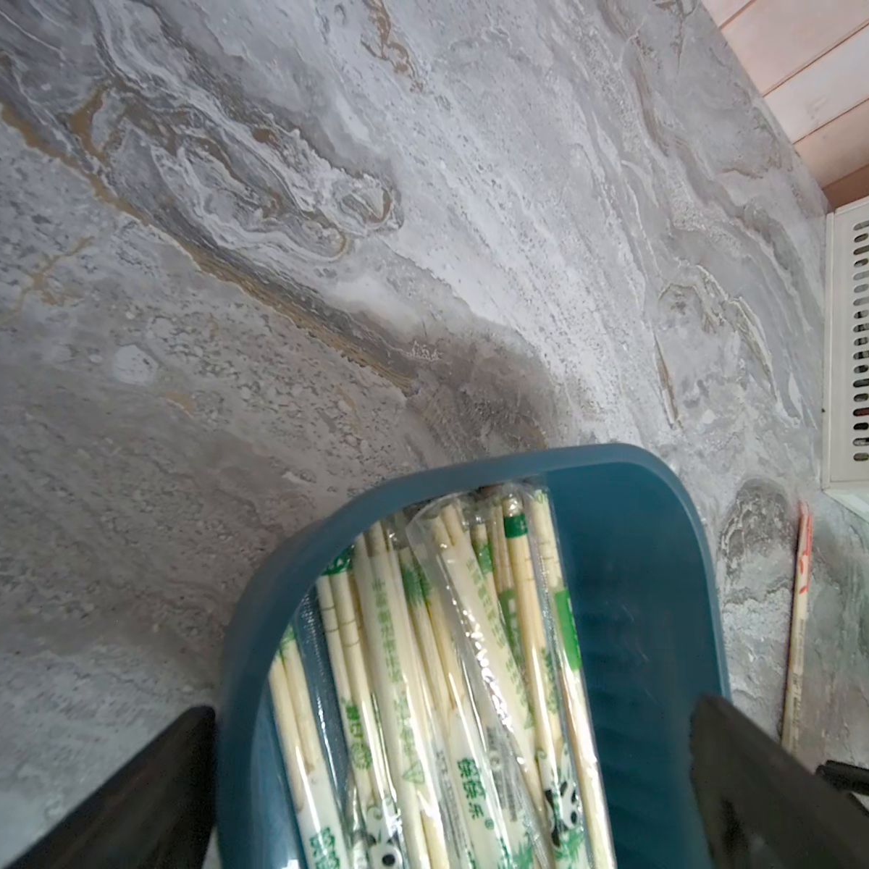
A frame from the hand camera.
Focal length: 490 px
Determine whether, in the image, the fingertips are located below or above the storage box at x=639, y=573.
The fingertips appear below the storage box at x=639, y=573 in the image.
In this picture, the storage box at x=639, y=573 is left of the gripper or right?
Right!
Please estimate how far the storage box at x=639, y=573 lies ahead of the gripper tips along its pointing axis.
Close to 86mm.
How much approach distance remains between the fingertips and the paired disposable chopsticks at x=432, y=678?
39mm forward.
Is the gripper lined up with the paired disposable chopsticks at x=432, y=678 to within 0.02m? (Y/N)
N
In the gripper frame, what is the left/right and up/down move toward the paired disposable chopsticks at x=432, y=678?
It's 7mm left and 37mm down.
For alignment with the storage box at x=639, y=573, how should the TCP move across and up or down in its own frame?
It's 72mm right and 40mm down in the gripper's frame.
